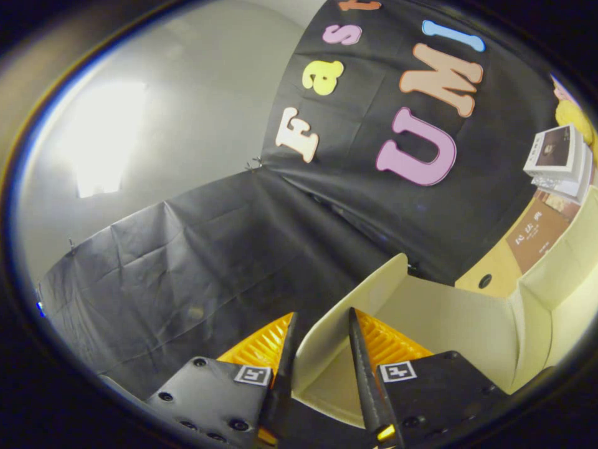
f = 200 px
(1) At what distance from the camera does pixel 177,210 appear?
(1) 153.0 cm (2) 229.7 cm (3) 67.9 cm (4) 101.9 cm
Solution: 4
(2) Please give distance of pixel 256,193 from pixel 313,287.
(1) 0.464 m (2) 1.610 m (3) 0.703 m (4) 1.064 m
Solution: 3
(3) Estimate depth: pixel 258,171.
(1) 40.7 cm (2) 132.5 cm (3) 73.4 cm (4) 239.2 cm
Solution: 2
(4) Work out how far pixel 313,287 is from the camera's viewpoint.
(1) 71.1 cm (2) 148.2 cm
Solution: 1
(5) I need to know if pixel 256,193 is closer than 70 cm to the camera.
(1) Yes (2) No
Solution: 2
